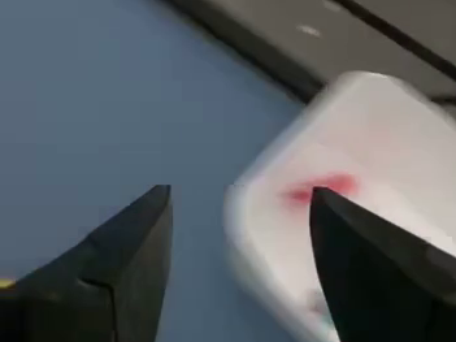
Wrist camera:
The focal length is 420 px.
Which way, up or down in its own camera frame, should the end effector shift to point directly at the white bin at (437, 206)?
Down
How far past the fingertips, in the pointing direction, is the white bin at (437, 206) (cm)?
14.2 cm
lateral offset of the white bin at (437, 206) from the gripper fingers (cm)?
14.0 cm to the right
